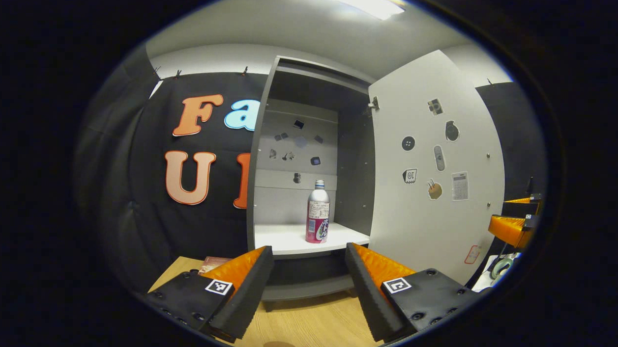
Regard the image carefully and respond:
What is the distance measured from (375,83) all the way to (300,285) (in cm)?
84.3

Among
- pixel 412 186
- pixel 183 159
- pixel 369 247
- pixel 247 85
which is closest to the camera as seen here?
pixel 412 186

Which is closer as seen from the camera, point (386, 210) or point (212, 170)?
point (386, 210)

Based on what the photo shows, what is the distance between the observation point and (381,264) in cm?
9.4

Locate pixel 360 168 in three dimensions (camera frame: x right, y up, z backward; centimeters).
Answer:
(18.3, 2.2, -53.5)

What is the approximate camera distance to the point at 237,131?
29.47 inches

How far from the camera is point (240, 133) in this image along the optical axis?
2.470 ft

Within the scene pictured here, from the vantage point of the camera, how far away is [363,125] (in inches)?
21.07

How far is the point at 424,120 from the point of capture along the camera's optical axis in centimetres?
28.4

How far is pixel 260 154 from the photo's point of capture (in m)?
0.611

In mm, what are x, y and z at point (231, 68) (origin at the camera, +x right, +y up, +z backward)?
(-554, 868, -787)

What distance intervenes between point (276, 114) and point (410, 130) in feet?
1.784

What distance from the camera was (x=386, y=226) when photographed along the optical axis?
1.202ft

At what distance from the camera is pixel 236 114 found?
763 millimetres

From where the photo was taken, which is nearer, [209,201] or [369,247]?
[369,247]

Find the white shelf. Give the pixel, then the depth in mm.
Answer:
[289,238], 415 mm

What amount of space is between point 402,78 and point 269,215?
0.730 metres

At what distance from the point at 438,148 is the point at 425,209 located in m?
0.152
